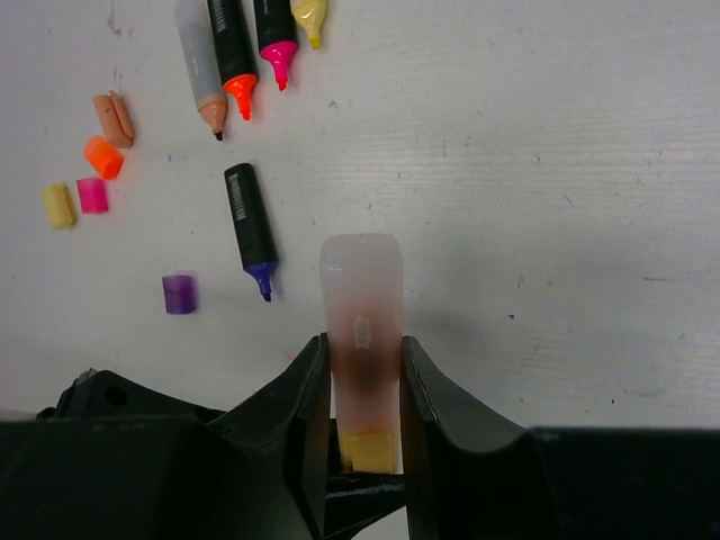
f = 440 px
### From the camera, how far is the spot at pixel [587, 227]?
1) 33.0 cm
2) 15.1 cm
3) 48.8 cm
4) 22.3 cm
4

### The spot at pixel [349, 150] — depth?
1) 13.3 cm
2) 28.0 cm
2

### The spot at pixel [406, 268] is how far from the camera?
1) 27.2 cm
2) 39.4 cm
1

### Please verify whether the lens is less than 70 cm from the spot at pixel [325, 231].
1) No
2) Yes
2

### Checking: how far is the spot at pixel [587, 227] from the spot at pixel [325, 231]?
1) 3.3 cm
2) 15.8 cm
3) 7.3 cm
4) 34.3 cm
2

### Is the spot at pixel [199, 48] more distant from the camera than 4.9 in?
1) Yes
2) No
1

